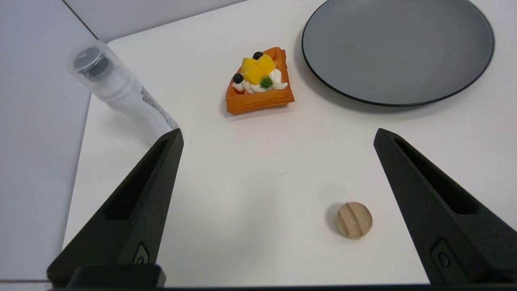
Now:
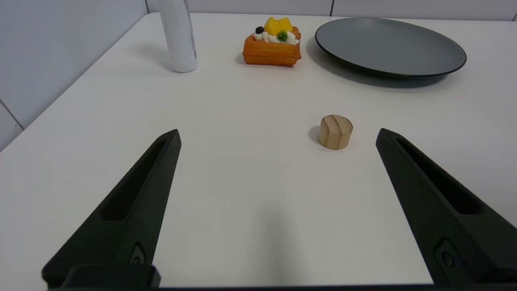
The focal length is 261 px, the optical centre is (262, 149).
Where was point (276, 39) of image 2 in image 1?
[260, 88]
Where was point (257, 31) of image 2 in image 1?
[235, 80]
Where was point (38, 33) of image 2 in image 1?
[13, 188]
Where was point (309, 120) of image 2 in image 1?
[322, 197]
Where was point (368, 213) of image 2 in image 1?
out of view
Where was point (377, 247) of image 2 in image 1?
out of view
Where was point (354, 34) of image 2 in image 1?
[346, 22]
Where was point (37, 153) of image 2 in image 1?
out of view
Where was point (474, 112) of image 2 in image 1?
[504, 132]
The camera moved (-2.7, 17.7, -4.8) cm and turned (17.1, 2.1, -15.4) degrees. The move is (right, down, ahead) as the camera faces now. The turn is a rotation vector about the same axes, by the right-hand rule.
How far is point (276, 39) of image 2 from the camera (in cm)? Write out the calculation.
Match in image 1: (260, 88)
Lens distortion: small
Corrected for the turn = (260, 88) rotated by (-17.1, -2.1, 15.4) degrees = (256, 166)
Parallax in y = 166 - 39 = 127 px
Pixels from centre = 166 - 149 = 17 px
Depth = (focal length · move down - pixels from centre · move ahead) / parallax = (261 · 17.7 - 17 · (-4.8)) / 127 = (4619.7 - (-81.6)) / 127 = 4701.3 / 127 = 37.0 cm
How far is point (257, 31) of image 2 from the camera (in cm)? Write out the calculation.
Match in image 1: (235, 80)
Lens distortion: small
Corrected for the turn = (235, 80) rotated by (-17.1, -2.1, 15.4) degrees = (235, 153)
Parallax in y = 153 - 31 = 122 px
Pixels from centre = 153 - 149 = 4 px
Depth = (focal length · move down - pixels from centre · move ahead) / parallax = (261 · 17.7 - 4 · (-4.8)) / 122 = (4619.7 - (-19.2)) / 122 = 4638.9 / 122 = 38.0 cm
